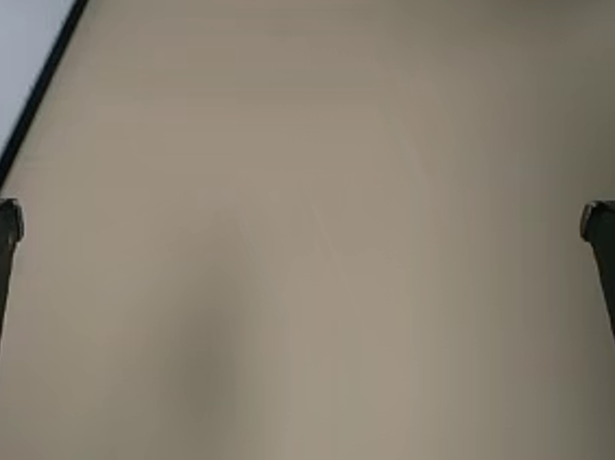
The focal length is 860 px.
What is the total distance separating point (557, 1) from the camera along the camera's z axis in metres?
0.312

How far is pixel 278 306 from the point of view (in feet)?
0.755

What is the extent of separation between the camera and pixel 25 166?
0.238 meters

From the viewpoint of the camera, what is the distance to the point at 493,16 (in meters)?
0.302
